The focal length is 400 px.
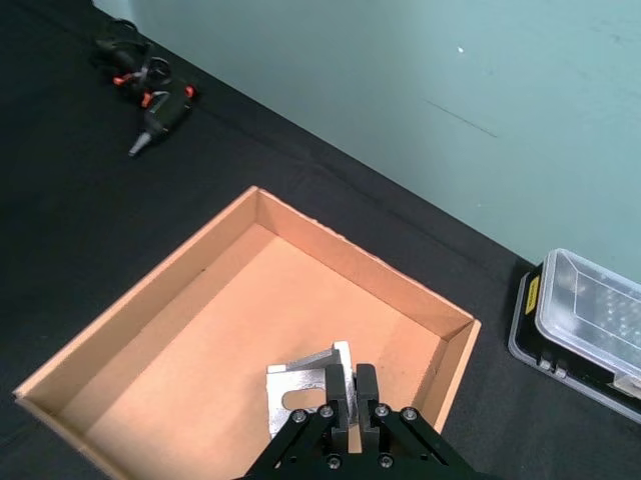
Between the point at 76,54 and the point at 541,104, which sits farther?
the point at 541,104

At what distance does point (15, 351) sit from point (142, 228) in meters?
0.12

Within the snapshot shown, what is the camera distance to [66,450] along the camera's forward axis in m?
0.22

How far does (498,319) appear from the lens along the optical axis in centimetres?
33.4

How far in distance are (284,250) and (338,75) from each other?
0.47 metres

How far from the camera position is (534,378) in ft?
1.01

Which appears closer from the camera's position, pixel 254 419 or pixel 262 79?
pixel 254 419

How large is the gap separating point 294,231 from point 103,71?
0.30m

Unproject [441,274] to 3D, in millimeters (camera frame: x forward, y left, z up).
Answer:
(351, -108, -30)

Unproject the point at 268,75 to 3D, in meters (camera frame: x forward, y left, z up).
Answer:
(0.774, 0.100, 0.326)

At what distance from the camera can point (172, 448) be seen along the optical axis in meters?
0.23

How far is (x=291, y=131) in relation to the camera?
0.43 meters

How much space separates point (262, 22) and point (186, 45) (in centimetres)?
24.2

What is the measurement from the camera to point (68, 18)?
1.554ft

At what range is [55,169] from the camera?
1.103ft

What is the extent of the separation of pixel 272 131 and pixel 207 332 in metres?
0.24

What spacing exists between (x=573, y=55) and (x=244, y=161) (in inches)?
16.70

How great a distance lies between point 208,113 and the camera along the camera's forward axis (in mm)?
421

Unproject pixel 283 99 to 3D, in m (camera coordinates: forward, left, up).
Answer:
(0.791, 0.072, 0.285)

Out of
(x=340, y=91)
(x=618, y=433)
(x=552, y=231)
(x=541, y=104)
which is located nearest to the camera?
(x=618, y=433)

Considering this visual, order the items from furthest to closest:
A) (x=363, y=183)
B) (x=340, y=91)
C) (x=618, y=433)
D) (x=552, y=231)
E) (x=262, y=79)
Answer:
(x=262, y=79) → (x=340, y=91) → (x=552, y=231) → (x=363, y=183) → (x=618, y=433)

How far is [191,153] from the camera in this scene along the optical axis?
380mm

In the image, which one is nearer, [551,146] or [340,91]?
[551,146]
